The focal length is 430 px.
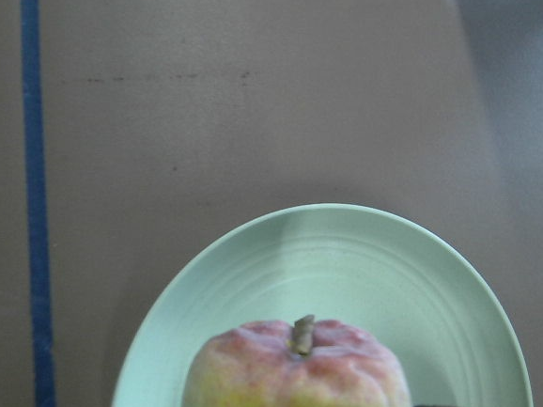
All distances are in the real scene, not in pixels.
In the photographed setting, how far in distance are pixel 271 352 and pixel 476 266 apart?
20.1 cm

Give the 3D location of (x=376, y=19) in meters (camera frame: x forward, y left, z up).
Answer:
(0.301, -0.072, 0.128)

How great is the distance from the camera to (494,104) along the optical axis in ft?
1.023

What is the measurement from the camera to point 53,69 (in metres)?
0.250

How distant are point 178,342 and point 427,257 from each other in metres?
0.150

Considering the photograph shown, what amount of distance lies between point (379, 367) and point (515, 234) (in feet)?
0.694

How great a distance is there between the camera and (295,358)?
137 mm

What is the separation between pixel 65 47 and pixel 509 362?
31.8 cm

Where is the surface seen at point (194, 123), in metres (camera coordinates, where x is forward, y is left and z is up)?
(0.263, 0.047, 0.049)

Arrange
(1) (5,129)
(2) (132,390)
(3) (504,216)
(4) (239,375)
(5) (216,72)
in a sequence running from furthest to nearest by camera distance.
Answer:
(3) (504,216) > (5) (216,72) > (1) (5,129) > (2) (132,390) > (4) (239,375)

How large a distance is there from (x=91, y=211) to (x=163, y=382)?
0.101 meters

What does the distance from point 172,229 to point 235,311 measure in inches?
2.32

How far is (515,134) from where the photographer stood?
0.311 metres

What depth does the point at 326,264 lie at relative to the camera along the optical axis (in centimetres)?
25.7

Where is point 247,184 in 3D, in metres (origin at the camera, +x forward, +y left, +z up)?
(0.264, 0.015, 0.011)

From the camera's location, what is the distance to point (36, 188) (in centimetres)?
23.8

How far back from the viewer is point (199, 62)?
10.60 inches

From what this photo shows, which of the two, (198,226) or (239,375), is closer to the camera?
(239,375)

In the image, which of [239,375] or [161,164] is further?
[161,164]

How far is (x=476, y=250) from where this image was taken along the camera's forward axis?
11.41 inches

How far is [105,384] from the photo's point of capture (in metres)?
0.230

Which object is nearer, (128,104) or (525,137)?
(128,104)

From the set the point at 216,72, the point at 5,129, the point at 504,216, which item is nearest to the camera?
the point at 5,129
